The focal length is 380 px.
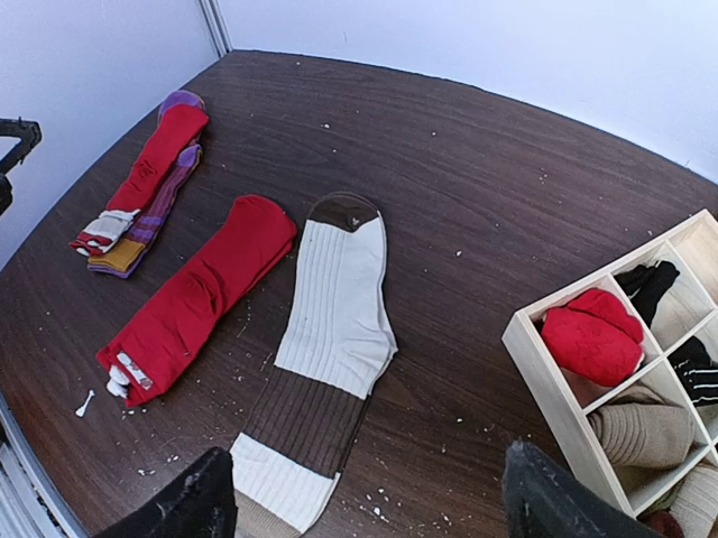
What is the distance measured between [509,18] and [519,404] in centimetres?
45.3

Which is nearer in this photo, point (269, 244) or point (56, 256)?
point (269, 244)

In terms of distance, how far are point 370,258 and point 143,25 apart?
24.12 inches

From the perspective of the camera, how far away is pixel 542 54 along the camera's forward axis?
413mm

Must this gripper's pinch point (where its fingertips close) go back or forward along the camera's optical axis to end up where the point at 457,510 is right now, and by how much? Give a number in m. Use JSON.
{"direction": "forward", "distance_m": 0.135}

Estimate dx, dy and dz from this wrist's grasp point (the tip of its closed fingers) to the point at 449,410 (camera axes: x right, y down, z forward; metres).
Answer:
(0.062, 0.054, 0.177)

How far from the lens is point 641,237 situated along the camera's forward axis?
1.096ft

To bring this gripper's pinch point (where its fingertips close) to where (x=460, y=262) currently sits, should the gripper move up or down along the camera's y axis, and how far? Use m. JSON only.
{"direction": "up", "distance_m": 0.058}

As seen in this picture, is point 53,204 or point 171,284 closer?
point 171,284

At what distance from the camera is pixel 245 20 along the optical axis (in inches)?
24.01

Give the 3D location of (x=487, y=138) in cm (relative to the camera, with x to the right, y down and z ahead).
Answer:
(15.1, -15.7, 43.3)

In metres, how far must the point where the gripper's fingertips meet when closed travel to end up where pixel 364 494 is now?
0.185

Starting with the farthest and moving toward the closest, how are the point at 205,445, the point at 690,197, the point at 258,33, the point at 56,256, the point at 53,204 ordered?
the point at 258,33 > the point at 53,204 > the point at 56,256 > the point at 690,197 > the point at 205,445

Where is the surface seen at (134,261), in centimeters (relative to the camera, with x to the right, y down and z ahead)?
(-25.5, -0.5, 37.0)

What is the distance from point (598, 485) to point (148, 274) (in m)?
0.452

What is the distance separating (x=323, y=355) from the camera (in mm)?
295

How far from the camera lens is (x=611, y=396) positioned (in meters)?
0.211

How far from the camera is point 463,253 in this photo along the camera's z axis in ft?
1.129

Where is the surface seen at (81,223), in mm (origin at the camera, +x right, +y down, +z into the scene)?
(-399, -60, 433)

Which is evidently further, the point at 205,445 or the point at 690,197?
the point at 690,197

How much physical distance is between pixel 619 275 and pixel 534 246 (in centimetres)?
9.1

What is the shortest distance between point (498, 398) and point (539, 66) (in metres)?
0.425

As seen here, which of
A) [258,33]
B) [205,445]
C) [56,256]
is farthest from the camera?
[258,33]

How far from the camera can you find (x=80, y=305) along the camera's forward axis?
1.169 feet

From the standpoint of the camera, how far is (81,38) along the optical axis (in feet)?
1.376

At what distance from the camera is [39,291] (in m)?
0.376

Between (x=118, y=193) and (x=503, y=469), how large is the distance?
52.9 centimetres
